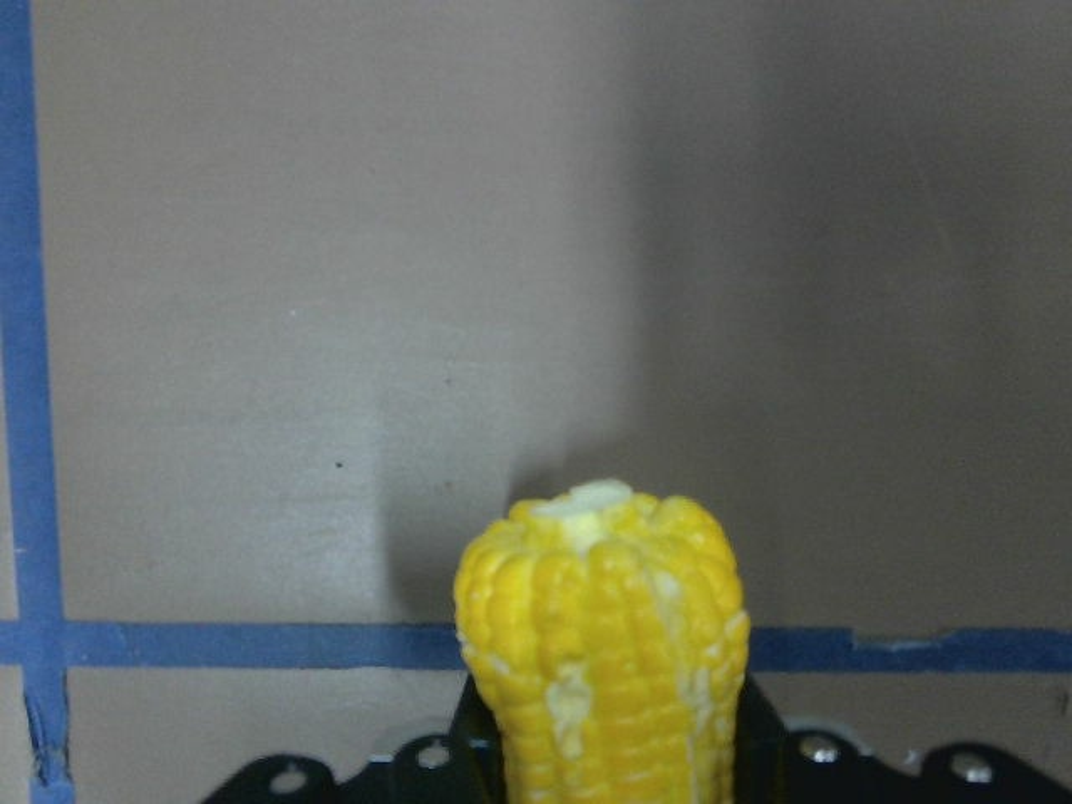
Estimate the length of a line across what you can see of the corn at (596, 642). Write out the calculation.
Physical size ~ 4.4 cm
Edge pixels: (461, 642), (746, 642)
Size in the image = 746 - 461 = 285 px
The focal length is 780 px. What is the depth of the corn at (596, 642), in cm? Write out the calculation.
Distance = focal length * physical size / size in the image = 780 * 4.4 / 285 = 12.0 cm
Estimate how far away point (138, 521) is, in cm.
16.6
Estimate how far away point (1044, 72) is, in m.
0.159
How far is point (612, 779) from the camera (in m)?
0.112
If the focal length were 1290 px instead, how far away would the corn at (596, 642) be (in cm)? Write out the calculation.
Distance = focal length * physical size / size in the image = 1290 * 4.4 / 285 = 19.9 cm
